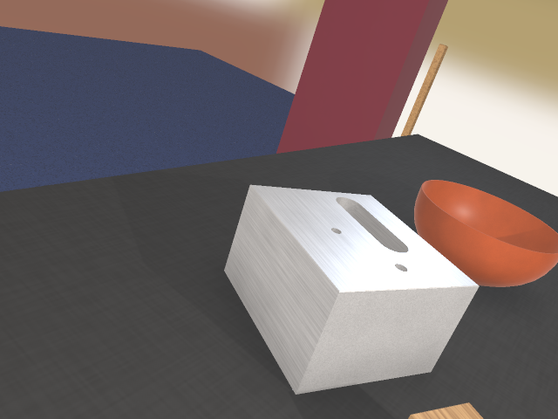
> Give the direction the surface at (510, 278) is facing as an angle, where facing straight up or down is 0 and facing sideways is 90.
62°
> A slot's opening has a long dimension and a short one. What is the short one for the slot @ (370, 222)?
2 centimeters
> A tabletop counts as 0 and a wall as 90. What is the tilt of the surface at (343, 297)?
90°
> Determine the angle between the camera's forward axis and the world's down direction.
66°
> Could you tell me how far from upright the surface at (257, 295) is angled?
0°
